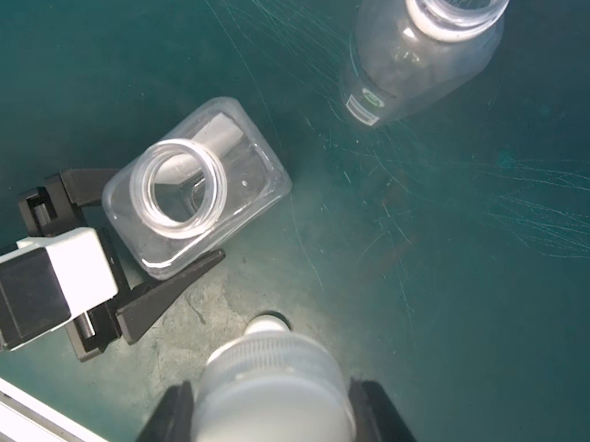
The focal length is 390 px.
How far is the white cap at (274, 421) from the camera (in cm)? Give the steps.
Physical size ≈ 3.6 cm
Opposite edges: (192, 421), (354, 421)
Size in pixels = 354 − 192 = 162 px
Depth = focal length × physical size / size in pixels = 390 × 3.6 / 162 = 8.7 cm
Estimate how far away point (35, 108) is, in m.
0.345
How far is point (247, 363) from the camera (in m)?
0.087
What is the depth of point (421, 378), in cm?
30.6
